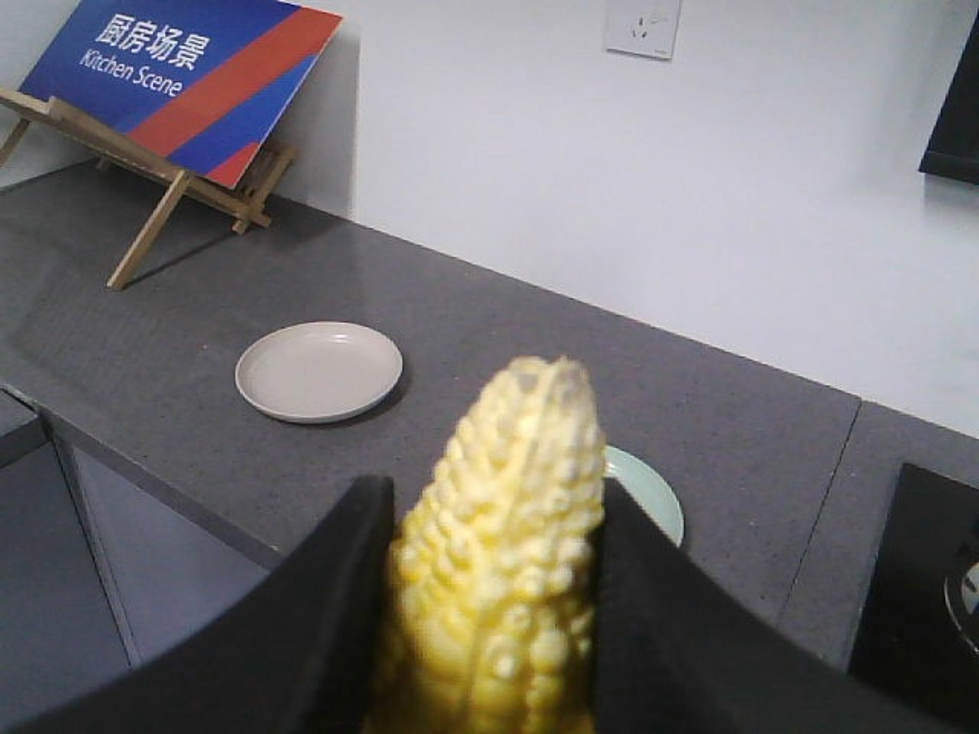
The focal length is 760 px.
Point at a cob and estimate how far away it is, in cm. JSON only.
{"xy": [484, 643], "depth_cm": 8.3}
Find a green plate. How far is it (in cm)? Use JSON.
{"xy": [647, 488], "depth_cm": 78.9}
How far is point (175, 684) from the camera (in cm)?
6.4
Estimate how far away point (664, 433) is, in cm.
89.5
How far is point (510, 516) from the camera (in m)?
0.091
